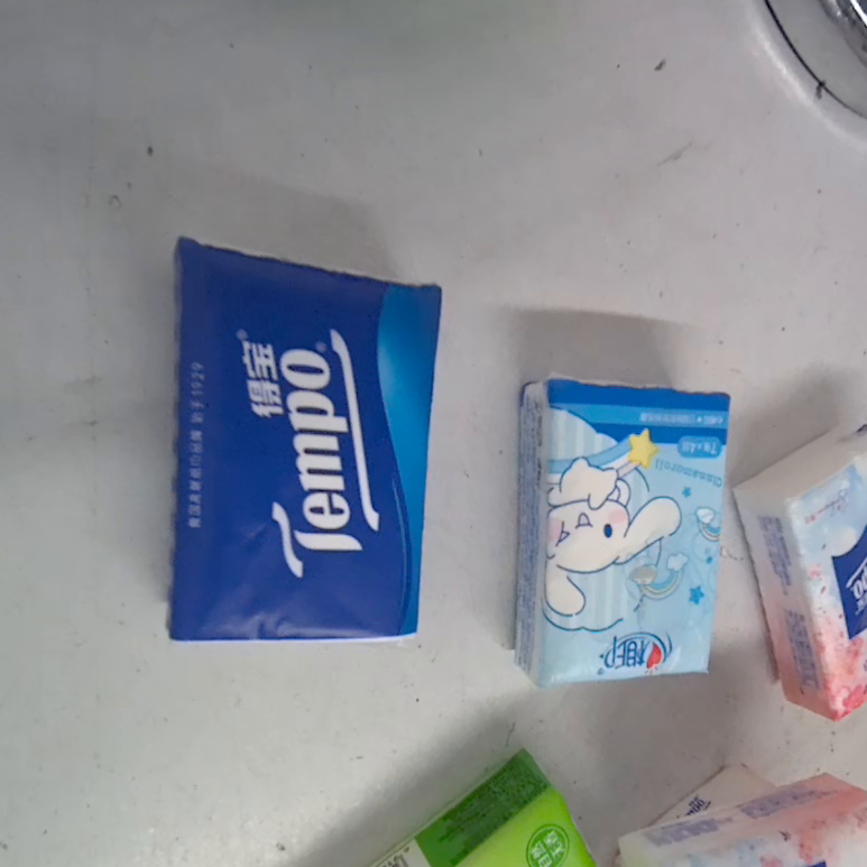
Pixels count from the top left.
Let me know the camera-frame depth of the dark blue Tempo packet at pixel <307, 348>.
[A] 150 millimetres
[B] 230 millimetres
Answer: A
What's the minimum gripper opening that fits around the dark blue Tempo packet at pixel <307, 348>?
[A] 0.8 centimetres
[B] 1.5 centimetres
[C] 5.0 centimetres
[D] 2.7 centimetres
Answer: C
